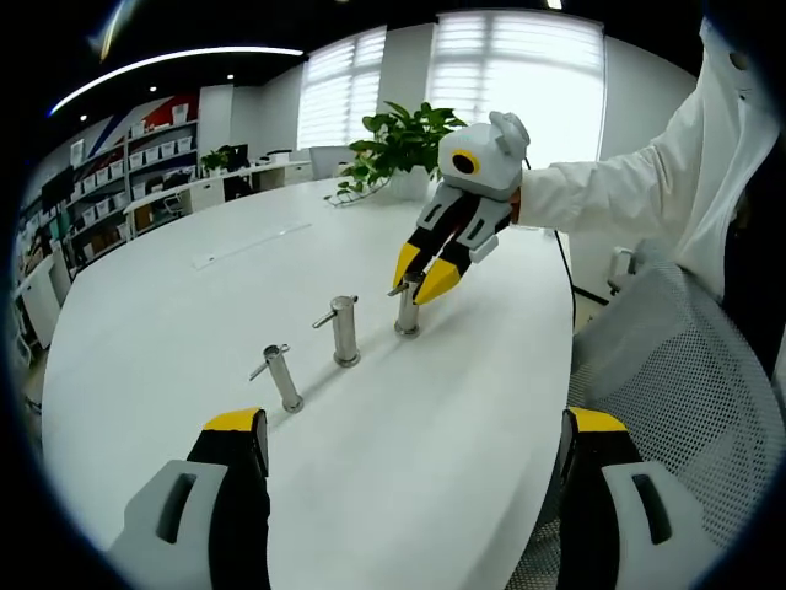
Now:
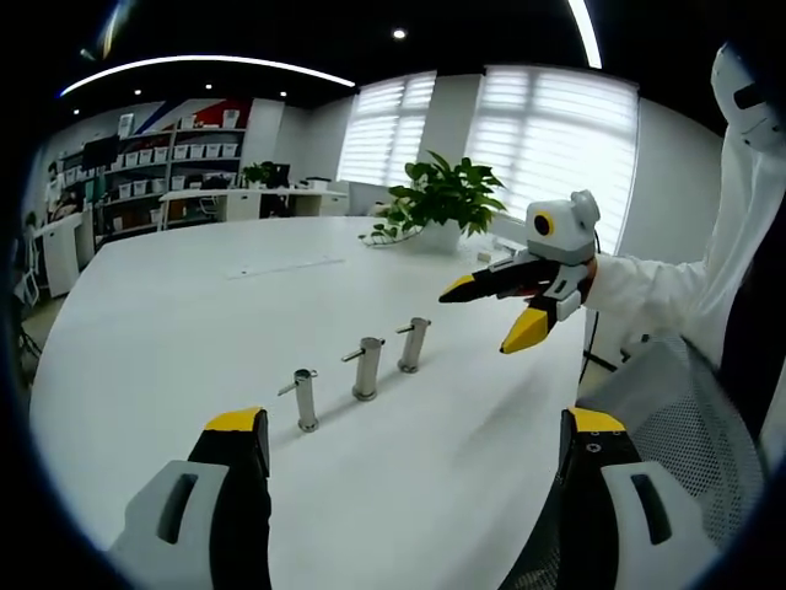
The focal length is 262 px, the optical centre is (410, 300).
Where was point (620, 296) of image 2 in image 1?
moved
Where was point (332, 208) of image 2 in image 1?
[296, 177]
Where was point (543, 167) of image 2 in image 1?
[508, 107]
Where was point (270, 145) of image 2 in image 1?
[225, 129]
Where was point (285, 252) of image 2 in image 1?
[251, 229]
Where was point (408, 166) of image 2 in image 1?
[365, 119]
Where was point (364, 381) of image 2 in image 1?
[343, 345]
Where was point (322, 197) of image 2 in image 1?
[285, 168]
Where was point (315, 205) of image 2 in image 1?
[278, 178]
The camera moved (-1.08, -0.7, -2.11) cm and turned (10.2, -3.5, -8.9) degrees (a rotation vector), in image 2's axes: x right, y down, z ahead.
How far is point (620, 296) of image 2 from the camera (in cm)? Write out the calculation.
In image 1: it moved, so can't triangulate
Estimated depth ≈ 23.2 cm
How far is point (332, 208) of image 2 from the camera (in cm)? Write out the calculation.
In image 1: (296, 177)
Lens distortion: too large to triangulate
Estimated depth ≈ 303.1 cm
